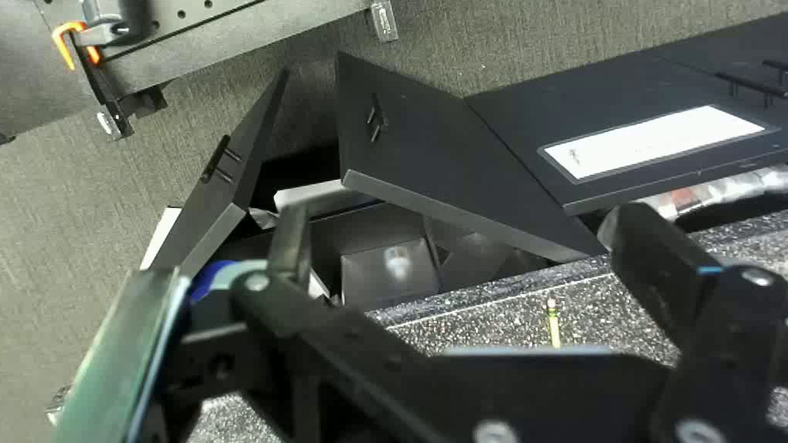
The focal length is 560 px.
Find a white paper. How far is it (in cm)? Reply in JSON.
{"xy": [648, 140], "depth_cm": 83.8}
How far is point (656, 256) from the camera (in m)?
0.14
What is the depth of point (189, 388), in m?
0.11
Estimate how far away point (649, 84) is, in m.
1.07
